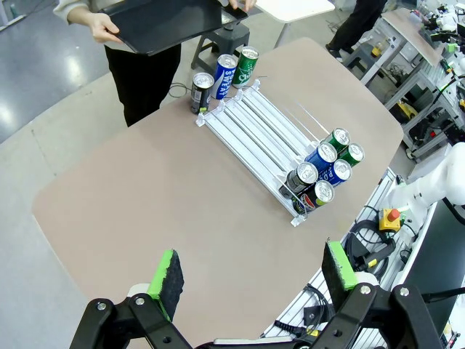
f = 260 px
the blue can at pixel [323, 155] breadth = 6.3 centimeters
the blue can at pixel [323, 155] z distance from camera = 57.9 centimeters
